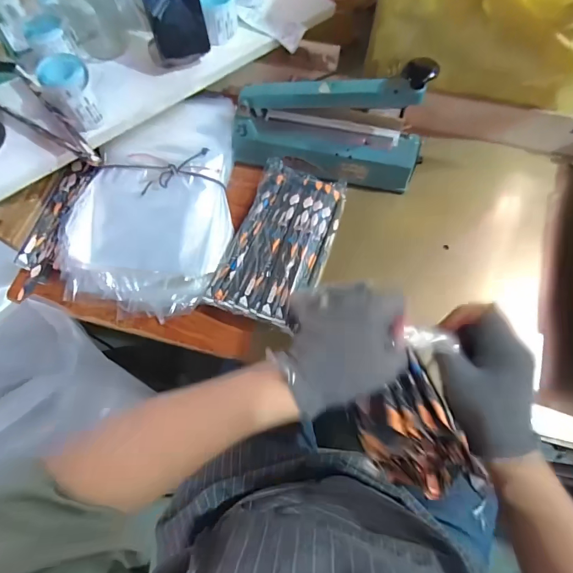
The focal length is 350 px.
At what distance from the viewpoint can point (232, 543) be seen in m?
0.24

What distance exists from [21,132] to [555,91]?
2.627ft

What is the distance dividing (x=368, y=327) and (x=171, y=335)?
34.4 cm

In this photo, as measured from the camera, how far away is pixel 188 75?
56.1 cm

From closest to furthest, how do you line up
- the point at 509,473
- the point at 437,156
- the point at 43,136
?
the point at 509,473, the point at 43,136, the point at 437,156

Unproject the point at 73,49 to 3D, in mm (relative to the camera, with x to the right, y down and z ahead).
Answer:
(-323, -359, 534)

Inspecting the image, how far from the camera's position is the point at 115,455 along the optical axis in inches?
9.79

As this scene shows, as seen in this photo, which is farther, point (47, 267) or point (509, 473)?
point (47, 267)

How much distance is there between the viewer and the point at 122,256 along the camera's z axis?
503 millimetres

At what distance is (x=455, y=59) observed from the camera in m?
0.56

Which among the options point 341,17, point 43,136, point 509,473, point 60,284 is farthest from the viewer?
point 341,17

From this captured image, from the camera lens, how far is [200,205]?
53.7 centimetres

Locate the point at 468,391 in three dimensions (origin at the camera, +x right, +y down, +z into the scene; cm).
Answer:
(14.7, 8.5, 28.5)

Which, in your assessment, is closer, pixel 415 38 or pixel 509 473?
pixel 509 473

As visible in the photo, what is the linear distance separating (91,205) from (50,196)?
0.11 m

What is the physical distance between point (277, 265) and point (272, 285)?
0.03 meters

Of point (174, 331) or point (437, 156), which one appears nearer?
point (174, 331)

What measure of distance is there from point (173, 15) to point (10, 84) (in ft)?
0.90

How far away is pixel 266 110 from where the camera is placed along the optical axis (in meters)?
0.56

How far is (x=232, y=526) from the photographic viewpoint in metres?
0.26

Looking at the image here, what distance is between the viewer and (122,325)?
523mm

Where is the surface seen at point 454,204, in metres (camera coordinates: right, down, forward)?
(0.366, -0.179, 0.767)

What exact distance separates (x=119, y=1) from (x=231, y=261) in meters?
0.49
